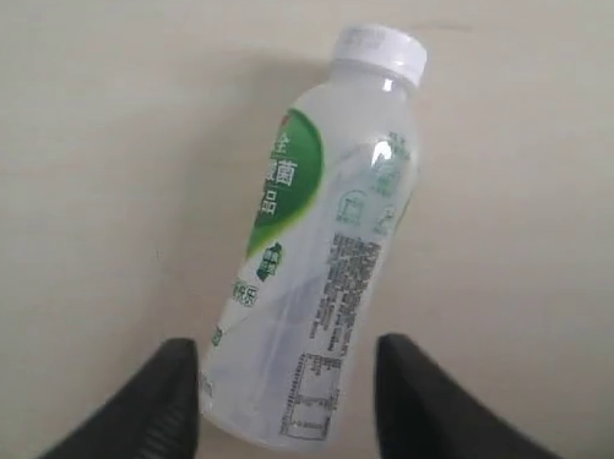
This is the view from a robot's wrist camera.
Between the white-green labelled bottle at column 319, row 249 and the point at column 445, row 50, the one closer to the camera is the white-green labelled bottle at column 319, row 249.
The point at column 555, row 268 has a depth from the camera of 30.1 cm.
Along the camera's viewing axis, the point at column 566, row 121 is 30.7 cm out.
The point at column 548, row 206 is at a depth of 30.3 cm.
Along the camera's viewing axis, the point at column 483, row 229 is 30.4 cm out.
